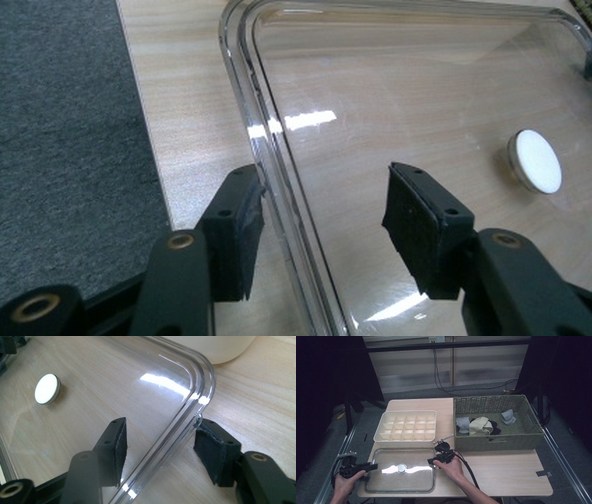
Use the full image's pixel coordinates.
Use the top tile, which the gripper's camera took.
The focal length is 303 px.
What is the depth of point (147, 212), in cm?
68.7
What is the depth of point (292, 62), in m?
0.140
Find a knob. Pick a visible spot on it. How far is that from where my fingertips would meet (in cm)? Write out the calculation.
Where the fingertips would meet: at (324, 185), depth ~ 11.2 cm
Knob: at (533, 161), depth ~ 16.3 cm
Ahead = object depth - fingertip depth = 16.3 - 11.2 = 5.1 cm
Right of the fingertips ~ 11.9 cm
Down from the fingertips ~ -1.0 cm
Distance = sqrt(ahead**2 + right**2 + down**2) = sqrt(5.1**2 + 11.9**2 + (-1.0)**2) = 13.0 cm
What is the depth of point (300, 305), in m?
0.101
